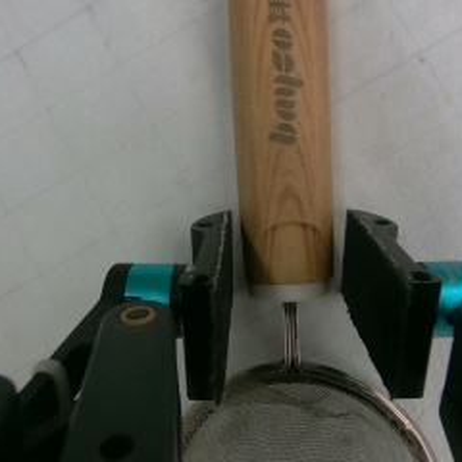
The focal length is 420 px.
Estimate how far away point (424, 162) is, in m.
0.104
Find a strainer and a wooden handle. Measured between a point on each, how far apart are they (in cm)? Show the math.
Strainer: at (299, 412), depth ≈ 9.1 cm
Wooden handle: at (278, 43), depth ≈ 8.2 cm
Offset in the image plane ≈ 7.7 cm
Depth offset = 9.1 − 8.2 = 0.9 cm
Distance = √(offset in the image plane² + depth offset²) = √(7.7² + 0.9²) = 7.8 cm
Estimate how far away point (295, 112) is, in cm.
8.2
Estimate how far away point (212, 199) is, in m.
0.108
